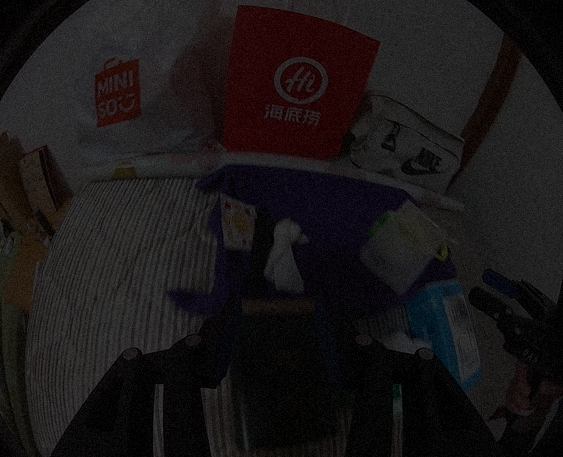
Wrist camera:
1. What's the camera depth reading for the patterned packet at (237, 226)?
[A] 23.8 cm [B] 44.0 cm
[A]
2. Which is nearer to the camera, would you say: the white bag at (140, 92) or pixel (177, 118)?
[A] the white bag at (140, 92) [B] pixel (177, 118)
[A]
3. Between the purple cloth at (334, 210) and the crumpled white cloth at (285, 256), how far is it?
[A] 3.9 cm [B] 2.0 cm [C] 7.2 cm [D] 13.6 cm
[D]
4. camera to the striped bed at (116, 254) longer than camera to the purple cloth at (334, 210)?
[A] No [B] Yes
[A]
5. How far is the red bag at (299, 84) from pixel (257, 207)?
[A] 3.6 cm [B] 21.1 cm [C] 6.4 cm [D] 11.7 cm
[B]
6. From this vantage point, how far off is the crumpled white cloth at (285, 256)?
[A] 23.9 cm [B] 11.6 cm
[A]
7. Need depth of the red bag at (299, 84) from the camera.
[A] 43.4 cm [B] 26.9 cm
[B]
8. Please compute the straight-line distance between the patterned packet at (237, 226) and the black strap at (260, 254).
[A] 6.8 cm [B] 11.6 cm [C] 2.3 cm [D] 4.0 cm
[D]
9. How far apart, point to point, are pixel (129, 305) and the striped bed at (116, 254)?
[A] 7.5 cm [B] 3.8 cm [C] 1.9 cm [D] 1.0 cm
[A]
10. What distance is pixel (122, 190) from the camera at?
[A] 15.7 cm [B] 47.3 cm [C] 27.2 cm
[C]
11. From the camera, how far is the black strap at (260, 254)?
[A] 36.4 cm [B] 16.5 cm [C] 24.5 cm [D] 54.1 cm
[C]
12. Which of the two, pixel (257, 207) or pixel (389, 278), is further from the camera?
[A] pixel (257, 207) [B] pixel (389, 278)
[A]
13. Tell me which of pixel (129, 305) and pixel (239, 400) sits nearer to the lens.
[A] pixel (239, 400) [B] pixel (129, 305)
[A]
